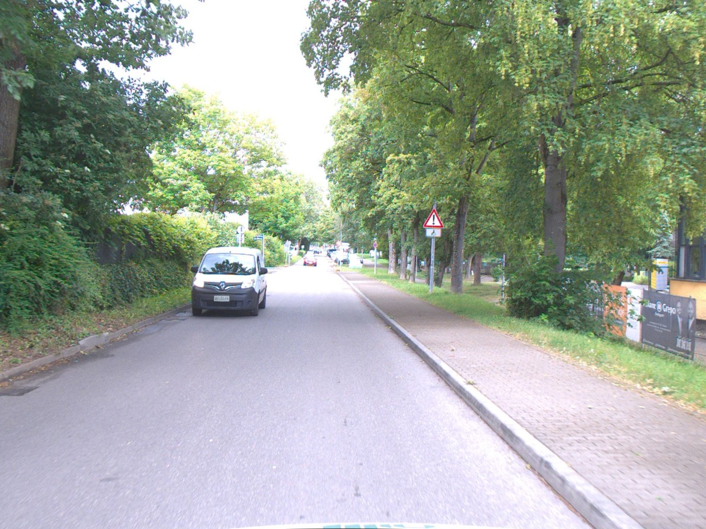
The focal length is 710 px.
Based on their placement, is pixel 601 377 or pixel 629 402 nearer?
pixel 629 402

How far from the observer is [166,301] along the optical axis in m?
19.3

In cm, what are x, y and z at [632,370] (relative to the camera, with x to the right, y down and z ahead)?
(355, 128, 912)

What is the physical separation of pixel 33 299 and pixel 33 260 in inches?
23.3

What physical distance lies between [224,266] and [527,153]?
363 inches

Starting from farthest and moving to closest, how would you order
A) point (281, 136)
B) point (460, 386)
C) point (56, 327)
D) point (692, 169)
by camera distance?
point (281, 136)
point (692, 169)
point (56, 327)
point (460, 386)

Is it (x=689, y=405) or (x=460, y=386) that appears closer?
(x=689, y=405)

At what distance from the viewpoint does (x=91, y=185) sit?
41.0 feet

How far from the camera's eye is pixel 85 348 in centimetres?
1154

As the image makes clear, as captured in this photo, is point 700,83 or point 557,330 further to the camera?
point 700,83

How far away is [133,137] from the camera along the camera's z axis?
42.6 ft

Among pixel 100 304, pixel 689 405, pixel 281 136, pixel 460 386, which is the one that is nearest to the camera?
pixel 689 405

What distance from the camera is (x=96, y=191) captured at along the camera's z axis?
1254 cm

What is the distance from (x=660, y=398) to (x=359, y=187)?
36.1 m

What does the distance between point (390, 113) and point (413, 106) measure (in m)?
0.95

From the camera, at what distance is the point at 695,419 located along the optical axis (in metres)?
6.37

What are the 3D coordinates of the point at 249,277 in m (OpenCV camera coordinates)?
(-2.80, 0.35, 19.30)

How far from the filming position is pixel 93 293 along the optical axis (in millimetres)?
14344

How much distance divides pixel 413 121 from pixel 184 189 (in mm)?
30432

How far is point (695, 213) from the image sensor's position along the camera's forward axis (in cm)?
1767

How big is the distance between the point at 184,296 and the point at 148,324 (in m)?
6.27

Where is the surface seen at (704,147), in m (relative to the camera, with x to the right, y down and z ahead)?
(6.78, -2.16, 13.85)

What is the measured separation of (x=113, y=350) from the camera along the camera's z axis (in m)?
12.0
